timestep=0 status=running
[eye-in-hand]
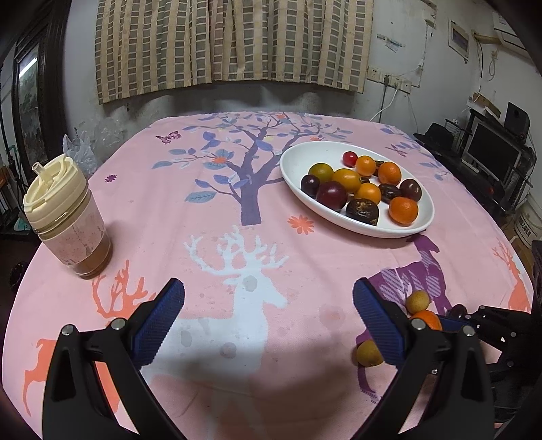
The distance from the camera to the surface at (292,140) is 43 cm.
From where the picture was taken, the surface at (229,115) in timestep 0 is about 57 cm away.
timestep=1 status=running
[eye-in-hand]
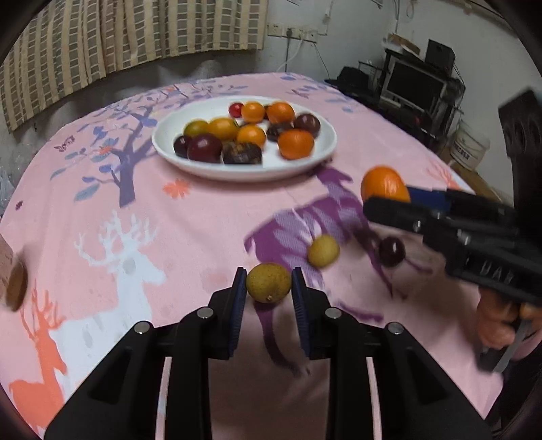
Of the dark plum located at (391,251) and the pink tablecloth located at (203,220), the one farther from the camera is the pink tablecloth.
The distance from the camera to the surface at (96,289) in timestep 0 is 16 cm.
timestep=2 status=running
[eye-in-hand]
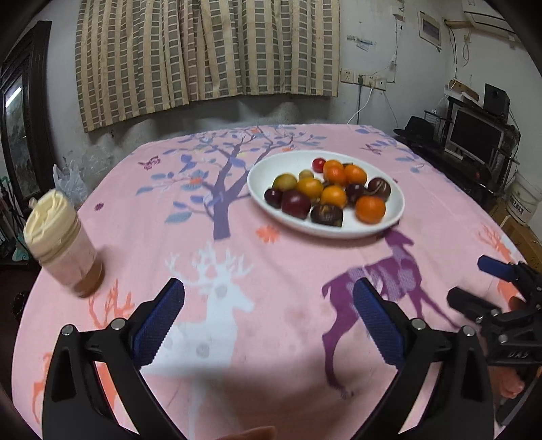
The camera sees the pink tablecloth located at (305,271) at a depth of 22 cm.
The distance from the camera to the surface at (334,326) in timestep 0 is 16 cm.
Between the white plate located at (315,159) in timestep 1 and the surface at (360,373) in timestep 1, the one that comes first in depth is the surface at (360,373) in timestep 1.
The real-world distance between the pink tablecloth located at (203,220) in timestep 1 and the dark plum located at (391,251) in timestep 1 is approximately 17 cm.
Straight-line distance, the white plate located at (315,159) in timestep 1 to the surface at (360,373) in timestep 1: 20 cm.
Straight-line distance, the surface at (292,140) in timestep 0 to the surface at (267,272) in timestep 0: 34 cm.
